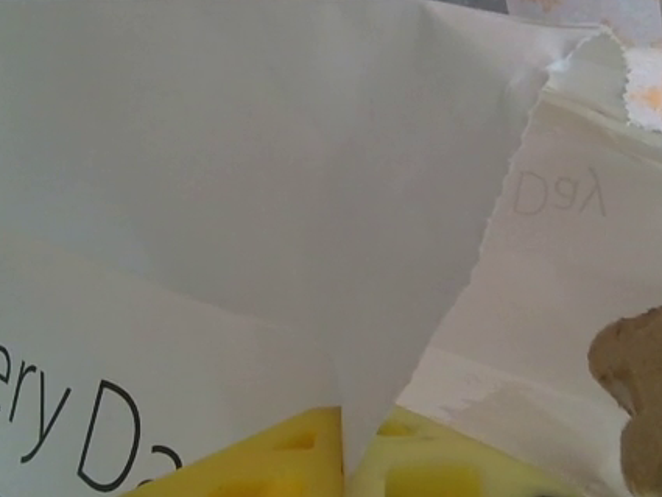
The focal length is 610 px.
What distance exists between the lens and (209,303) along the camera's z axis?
126mm

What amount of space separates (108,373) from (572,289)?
0.153m

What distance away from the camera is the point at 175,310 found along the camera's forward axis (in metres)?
0.130

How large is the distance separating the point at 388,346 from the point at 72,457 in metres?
0.084

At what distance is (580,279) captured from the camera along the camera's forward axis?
0.211m

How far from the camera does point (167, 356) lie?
0.129 metres

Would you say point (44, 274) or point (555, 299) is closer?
point (44, 274)

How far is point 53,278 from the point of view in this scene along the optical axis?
0.490 feet

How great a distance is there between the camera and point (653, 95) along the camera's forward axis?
0.673 m

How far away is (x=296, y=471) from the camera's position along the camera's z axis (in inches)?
2.85

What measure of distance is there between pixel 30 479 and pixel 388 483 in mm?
105

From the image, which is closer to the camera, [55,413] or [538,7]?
[55,413]

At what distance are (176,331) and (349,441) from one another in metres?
0.062

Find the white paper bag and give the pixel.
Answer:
(169, 189)

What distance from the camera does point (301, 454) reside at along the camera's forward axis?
7.5 centimetres

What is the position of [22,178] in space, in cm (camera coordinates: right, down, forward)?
(-8.0, -1.8, 15.9)

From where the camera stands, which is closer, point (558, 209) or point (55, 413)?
point (55, 413)

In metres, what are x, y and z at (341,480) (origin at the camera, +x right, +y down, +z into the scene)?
(0.001, 0.025, 0.069)
